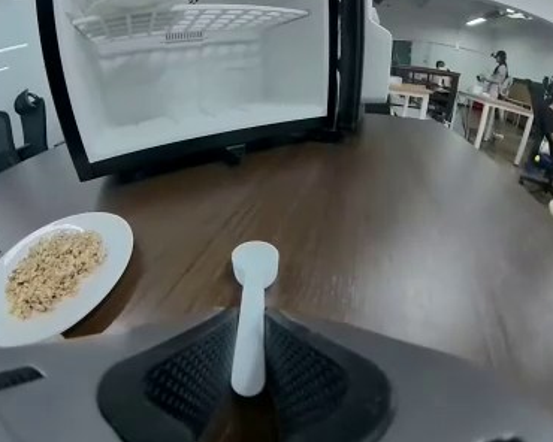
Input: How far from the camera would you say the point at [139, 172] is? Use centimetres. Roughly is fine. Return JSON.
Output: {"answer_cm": 31}
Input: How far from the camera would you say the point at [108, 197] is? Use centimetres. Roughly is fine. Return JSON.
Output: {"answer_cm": 25}
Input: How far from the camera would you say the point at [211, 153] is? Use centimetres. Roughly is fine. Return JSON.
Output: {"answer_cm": 34}
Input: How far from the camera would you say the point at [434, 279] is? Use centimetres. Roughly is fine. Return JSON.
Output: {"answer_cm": 15}
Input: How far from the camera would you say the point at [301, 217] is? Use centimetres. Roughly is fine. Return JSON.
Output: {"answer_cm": 22}
